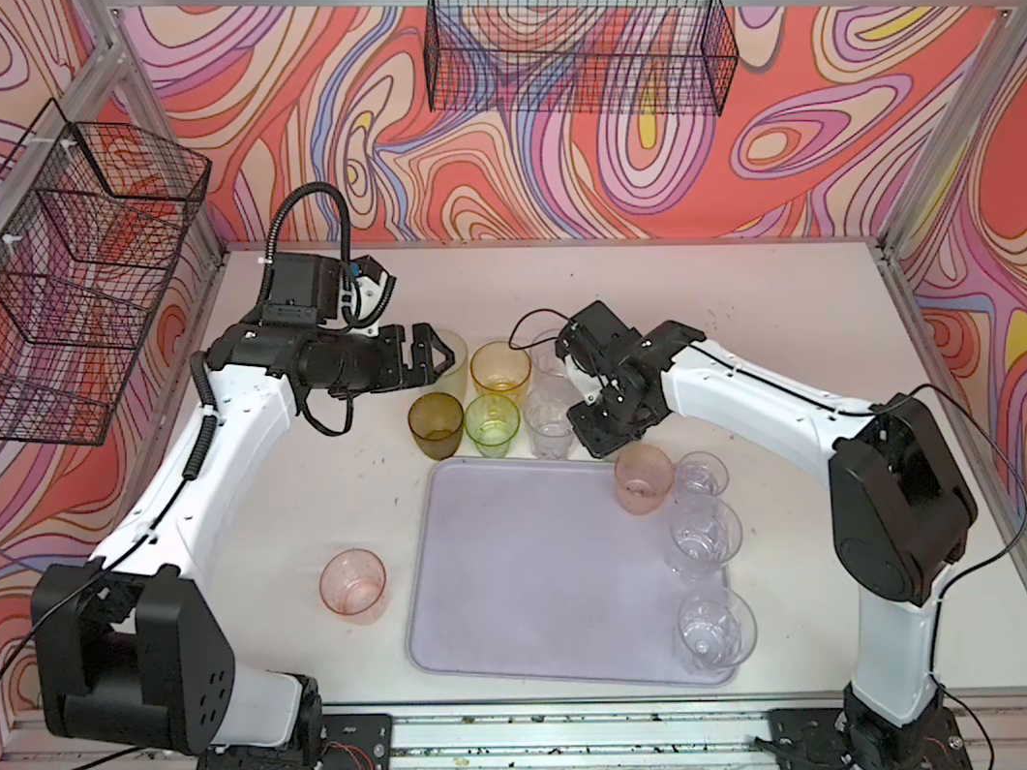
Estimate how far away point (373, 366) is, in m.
0.723
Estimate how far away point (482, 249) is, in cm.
126.1
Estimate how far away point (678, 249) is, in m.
1.220
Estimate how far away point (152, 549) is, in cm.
43.7
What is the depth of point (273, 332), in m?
0.589
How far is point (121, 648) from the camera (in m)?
0.451
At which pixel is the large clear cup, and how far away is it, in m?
(715, 632), 0.825 m
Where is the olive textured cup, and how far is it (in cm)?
(437, 418), 97.5 cm
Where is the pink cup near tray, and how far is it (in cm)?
(352, 584), 86.1 cm
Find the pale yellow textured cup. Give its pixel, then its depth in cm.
(454, 381), 94.5 cm
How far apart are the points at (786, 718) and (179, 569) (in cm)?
66.7
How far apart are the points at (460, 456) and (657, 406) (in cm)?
38.4
